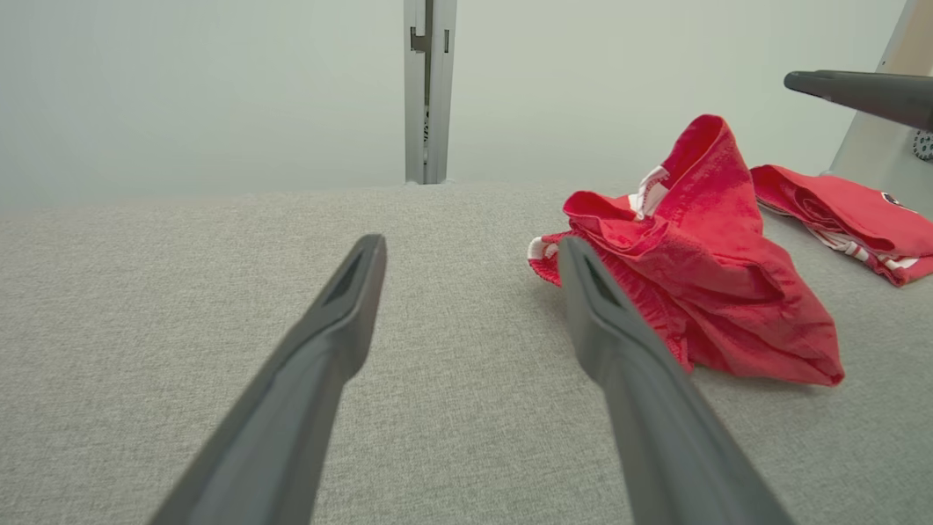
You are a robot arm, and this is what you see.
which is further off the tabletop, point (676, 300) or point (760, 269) Point (760, 269)
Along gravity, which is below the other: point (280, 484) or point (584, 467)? Point (584, 467)
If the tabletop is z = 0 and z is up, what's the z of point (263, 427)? 14.9cm
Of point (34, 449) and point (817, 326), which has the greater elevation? Point (817, 326)
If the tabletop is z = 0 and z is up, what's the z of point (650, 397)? 14.6cm
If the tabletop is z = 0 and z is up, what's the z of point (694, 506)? 14.7cm
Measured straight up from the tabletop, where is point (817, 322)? 5.3cm
